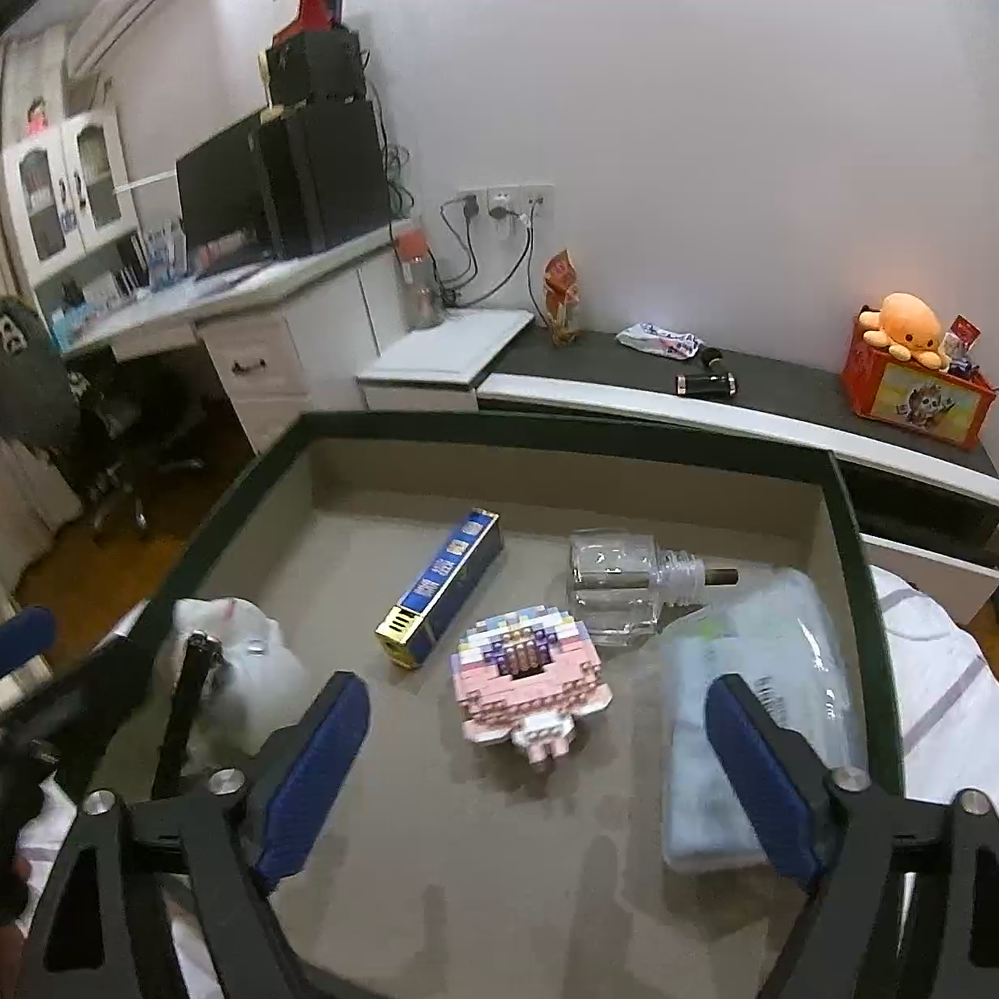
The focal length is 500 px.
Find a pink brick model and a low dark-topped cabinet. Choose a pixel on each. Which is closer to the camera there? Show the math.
Pink brick model: pixel (528, 683), depth ≈ 16.3 cm
Low dark-topped cabinet: pixel (786, 394), depth ≈ 92.0 cm
Compare the depths: 16.3 < 92.0
Closer to the camera: pink brick model
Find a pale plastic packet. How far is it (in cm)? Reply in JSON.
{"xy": [801, 670], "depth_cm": 15.0}
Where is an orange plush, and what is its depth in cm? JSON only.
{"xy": [910, 317], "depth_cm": 67.9}
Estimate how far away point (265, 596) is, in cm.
23.2
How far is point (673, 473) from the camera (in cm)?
22.5
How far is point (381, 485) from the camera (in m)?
0.27
